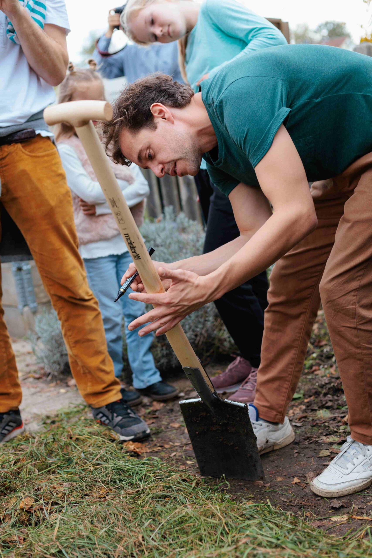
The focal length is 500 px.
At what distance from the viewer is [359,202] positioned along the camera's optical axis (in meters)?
1.73

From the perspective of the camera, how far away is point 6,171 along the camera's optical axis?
2.29 meters

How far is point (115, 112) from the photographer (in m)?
1.80

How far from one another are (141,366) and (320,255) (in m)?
1.44

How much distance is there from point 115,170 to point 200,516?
228 centimetres

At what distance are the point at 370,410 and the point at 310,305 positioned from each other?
504 millimetres

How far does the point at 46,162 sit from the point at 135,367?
1359mm

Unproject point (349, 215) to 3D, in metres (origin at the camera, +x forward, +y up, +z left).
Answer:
(1.75, 0.22, -0.57)

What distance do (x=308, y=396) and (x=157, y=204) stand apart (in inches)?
140

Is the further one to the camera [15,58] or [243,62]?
[15,58]

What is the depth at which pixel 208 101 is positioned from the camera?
1709mm

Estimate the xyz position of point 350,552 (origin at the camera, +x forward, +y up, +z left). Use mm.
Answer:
(1374, -752, -452)

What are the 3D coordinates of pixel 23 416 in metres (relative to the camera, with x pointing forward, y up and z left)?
(3.06, -0.84, 0.99)

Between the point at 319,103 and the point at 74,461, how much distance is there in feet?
5.50

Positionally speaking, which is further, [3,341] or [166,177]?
[166,177]

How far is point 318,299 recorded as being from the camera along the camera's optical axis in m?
2.16

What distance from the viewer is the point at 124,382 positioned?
3.43m

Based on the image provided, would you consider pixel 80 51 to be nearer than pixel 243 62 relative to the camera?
No

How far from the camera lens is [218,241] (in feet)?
9.11

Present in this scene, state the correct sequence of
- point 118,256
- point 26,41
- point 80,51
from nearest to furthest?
point 26,41 < point 118,256 < point 80,51

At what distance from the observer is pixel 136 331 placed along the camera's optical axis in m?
3.20

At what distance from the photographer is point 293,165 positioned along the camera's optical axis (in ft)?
4.89

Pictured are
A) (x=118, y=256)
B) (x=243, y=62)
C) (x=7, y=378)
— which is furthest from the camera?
(x=118, y=256)
